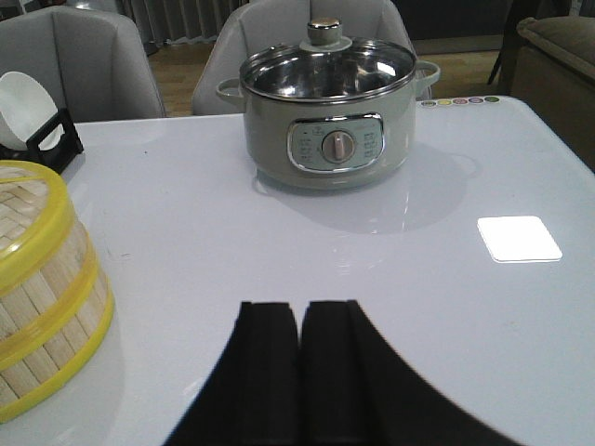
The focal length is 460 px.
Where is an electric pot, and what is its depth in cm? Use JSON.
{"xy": [327, 102], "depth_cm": 53.1}
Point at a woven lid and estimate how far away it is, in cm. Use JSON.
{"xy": [35, 206], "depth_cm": 39.2}
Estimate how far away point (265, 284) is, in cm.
49.1
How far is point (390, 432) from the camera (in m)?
0.07
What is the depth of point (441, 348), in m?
0.41
